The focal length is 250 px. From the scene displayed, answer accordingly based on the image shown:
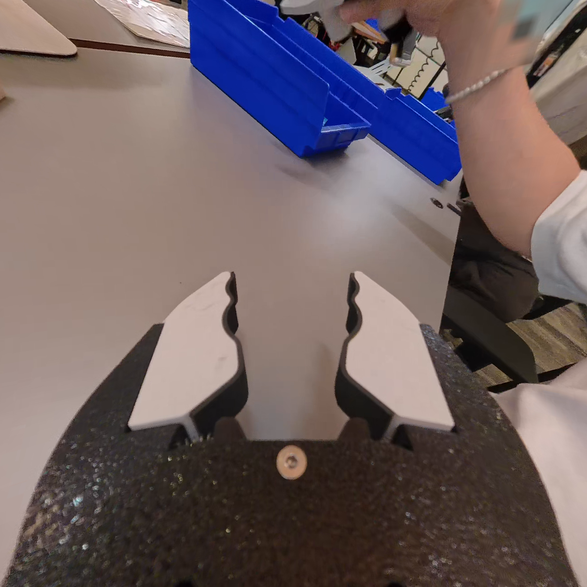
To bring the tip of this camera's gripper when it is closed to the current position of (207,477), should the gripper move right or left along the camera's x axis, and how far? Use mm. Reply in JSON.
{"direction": "left", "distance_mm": 16}

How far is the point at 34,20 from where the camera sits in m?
0.304

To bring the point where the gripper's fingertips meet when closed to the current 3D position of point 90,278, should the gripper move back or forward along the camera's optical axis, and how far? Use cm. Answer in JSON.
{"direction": "forward", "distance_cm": 2.7}

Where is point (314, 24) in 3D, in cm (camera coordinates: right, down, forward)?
(32.5, -418.0, 382.4)

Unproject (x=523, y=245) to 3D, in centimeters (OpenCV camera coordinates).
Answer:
(28.9, -6.1, 31.0)

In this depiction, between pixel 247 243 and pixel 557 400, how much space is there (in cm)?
33.4

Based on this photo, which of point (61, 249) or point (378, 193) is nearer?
point (61, 249)

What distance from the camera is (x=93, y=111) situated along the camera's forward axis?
0.264 meters

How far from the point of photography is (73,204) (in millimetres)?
196

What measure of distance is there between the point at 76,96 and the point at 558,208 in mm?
538

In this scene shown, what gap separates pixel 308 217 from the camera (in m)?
0.316

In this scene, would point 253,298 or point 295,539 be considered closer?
point 295,539

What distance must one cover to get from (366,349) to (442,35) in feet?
1.145

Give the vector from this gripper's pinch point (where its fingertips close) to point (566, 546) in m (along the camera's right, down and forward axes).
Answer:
(0.178, 0.175, 0.017)

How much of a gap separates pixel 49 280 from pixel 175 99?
31.8 centimetres

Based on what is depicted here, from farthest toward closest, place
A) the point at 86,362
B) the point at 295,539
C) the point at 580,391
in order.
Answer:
the point at 580,391, the point at 86,362, the point at 295,539

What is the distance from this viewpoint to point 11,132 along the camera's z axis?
209mm

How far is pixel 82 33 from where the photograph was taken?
0.340 meters

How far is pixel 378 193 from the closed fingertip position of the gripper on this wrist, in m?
0.377

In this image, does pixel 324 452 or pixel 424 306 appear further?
pixel 424 306

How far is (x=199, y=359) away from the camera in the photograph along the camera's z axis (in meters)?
0.076

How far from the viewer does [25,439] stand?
11.8 centimetres

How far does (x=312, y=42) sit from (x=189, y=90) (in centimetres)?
27.6

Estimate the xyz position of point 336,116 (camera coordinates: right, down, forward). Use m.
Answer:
(0.088, -0.360, 0.502)

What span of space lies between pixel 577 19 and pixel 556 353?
86.37 inches

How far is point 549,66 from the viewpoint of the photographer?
68.6cm

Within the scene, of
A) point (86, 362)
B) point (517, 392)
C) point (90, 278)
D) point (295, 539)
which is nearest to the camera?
point (295, 539)
